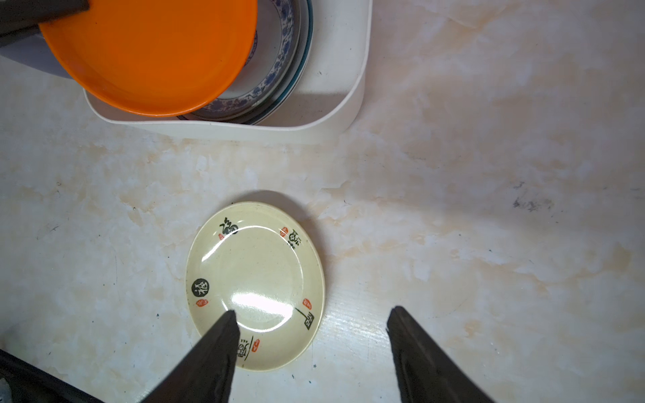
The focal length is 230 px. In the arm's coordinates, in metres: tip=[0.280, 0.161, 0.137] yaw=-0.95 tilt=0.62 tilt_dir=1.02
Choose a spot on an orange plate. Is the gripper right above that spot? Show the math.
Orange plate: pixel (158, 55)
Going straight down, the gripper lands at: (347, 261)
Offset right in the picture ≈ -0.143 m
Offset up in the picture ≈ 0.165 m
Picture right, in the arm's axes = (cos(yaw), sin(yaw)) = (cos(-0.95), sin(-0.95)) = (0.582, -0.813)
Picture up, in the arm's axes = (-sin(yaw), cos(yaw)) = (0.813, 0.582)
Move = offset right * picture right + offset up * picture up = -0.143 * (0.582, -0.813) + 0.165 * (0.813, 0.582) = (0.051, 0.212) m
Goal = tip + move = (0.280, 0.161) + (0.051, 0.212) = (0.331, 0.373) m
Length of the move = sqrt(0.051^2 + 0.212^2) = 0.218 m
Lined up (within 0.02 m)? 0.218 >= 0.02, so no
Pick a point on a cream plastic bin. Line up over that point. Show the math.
Cream plastic bin: pixel (328, 79)
Going straight down, the gripper lands at: (347, 261)
Offset right in the picture ≈ -0.015 m
Offset up in the picture ≈ 0.168 m
Picture right, in the arm's axes = (cos(yaw), sin(yaw)) = (cos(-0.95), sin(-0.95)) = (0.582, -0.813)
Picture up, in the arm's axes = (-sin(yaw), cos(yaw)) = (0.813, 0.582)
Move = offset right * picture right + offset up * picture up = -0.015 * (0.582, -0.813) + 0.168 * (0.813, 0.582) = (0.128, 0.110) m
Goal = tip + move = (0.280, 0.161) + (0.128, 0.110) = (0.408, 0.271) m
Length of the move = sqrt(0.128^2 + 0.110^2) = 0.169 m
Lined up before moving (within 0.02 m)? 0.169 >= 0.02, so no
